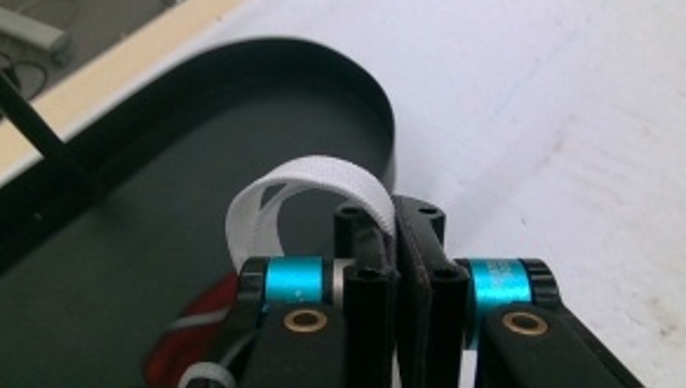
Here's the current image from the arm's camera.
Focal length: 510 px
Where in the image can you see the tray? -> (15, 288)
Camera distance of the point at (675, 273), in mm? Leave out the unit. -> 228
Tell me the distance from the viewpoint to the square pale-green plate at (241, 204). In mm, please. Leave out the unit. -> not in frame
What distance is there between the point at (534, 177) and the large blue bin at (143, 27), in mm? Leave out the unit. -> not in this picture
